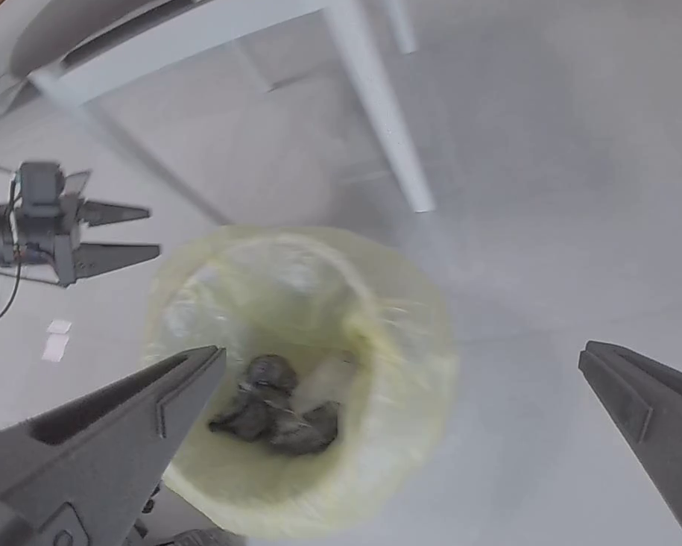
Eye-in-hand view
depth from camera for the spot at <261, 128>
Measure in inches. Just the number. 30.1
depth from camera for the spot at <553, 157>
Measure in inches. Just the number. 19.5
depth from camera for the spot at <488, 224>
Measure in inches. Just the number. 20.1
